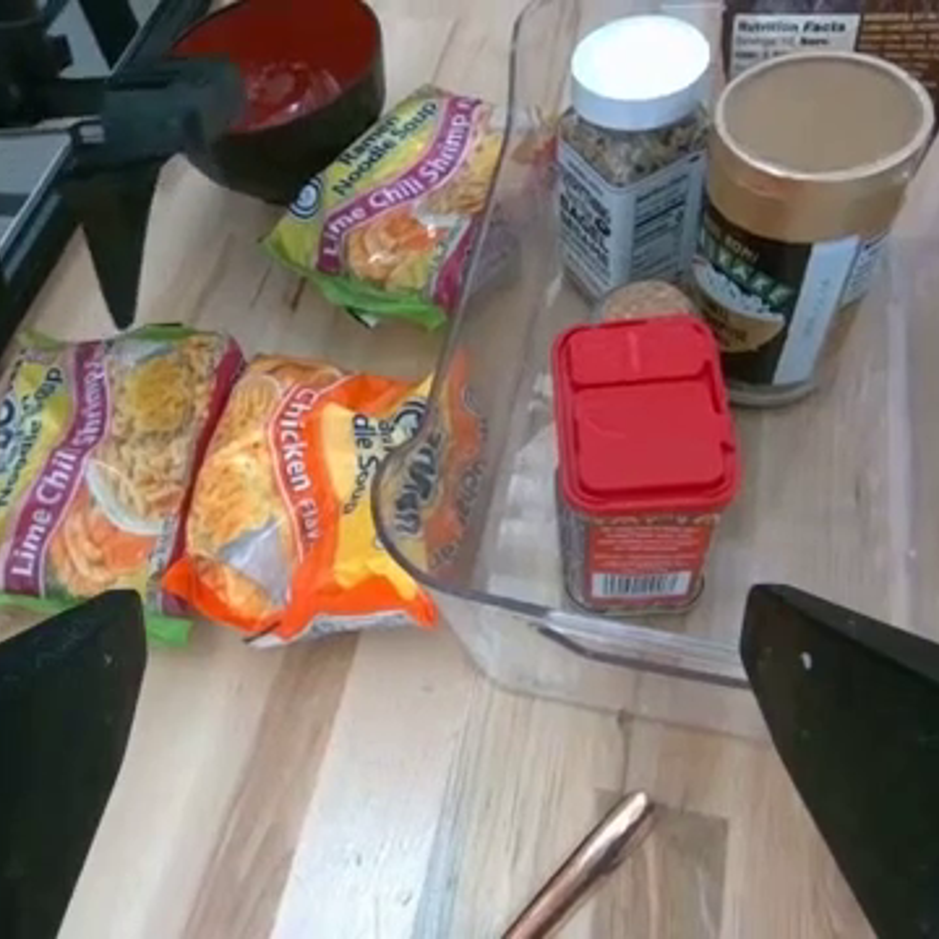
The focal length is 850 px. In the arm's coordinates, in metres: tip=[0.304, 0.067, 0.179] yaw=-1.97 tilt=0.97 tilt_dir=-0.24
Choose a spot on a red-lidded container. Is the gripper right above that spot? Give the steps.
Red-lidded container: at (645, 429)
Going straight down, the gripper lands at: (550, 878)
Gap right in the picture ≈ 0.043 m
Gap up in the picture ≈ 0.099 m
Picture right, in the arm's axes = (cos(yaw), sin(yaw)) = (cos(-1.97), sin(-1.97)) = (-0.389, -0.921)
Picture up, in the arm's axes = (-sin(yaw), cos(yaw)) = (0.921, -0.389)
Move = gap right × picture right + gap up × picture up = 0.043 × (-0.389, -0.921) + 0.099 × (0.921, -0.389) = (0.074, -0.078) m
New position = tip + move = (0.304, 0.067) + (0.074, -0.078) = (0.378, -0.011) m
Length of the move = √(0.074² + (-0.078)²) = 0.108 m
Lined up (within 0.02 m)? 0.108 ≥ 0.02, so no
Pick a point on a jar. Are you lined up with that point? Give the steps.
Jar: at (632, 121)
Going straight down, the gripper lands at: (550, 878)
Gap right in the picture ≈ 0.057 m
Gap up in the picture ≈ 0.209 m
Picture right, in the arm's axes = (cos(yaw), sin(yaw)) = (cos(-1.97), sin(-1.97)) = (-0.389, -0.921)
Picture up, in the arm's axes = (-sin(yaw), cos(yaw)) = (0.921, -0.389)
Move = gap right × picture right + gap up × picture up = 0.057 × (-0.389, -0.921) + 0.209 × (0.921, -0.389) = (0.170, -0.134) m
New position = tip + move = (0.304, 0.067) + (0.170, -0.134) = (0.474, -0.067) m
Length of the move = √(0.170² + (-0.134)²) = 0.216 m
Lined up (within 0.02 m)? 0.216 ≥ 0.02, so no
